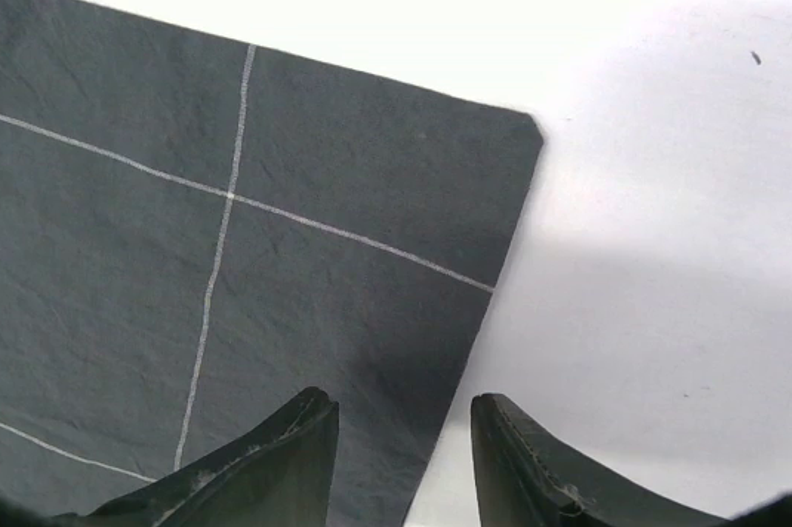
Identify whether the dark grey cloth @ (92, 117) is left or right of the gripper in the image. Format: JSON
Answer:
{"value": "left"}
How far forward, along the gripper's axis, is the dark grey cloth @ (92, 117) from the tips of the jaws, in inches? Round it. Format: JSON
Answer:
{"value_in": 2}
